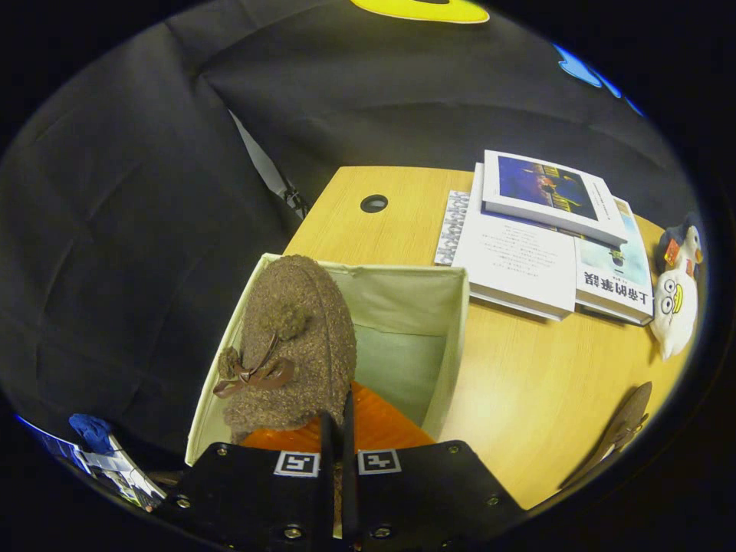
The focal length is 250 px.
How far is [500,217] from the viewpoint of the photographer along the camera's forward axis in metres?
0.31

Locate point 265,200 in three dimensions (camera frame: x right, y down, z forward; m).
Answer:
(-0.356, -0.314, 0.807)

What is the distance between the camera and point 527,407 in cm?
23.0

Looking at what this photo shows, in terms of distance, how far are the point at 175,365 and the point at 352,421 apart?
2.838ft

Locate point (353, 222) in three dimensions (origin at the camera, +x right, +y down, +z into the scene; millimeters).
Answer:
(-27, -125, 503)

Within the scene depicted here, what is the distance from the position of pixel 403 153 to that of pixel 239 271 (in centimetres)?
67.8

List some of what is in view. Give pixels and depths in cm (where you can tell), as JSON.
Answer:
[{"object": "brown fuzzy shoe", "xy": [291, 337], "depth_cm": 12.5}, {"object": "white plush toy", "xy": [675, 295]}, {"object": "open storage box", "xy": [453, 337]}, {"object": "wooden table", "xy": [530, 399], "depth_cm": 23.6}]

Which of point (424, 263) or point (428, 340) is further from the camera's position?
point (424, 263)

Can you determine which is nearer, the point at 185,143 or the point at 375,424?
the point at 375,424

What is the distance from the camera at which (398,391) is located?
287mm

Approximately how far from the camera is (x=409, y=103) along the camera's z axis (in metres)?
0.43

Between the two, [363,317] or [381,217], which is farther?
[381,217]

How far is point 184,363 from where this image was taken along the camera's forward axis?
0.65m

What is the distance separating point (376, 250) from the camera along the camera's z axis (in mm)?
442

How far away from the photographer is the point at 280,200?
0.87 m

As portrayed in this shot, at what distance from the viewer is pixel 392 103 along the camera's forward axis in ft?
1.44

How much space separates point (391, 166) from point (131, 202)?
2.297 ft

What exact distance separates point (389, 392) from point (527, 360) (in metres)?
0.19
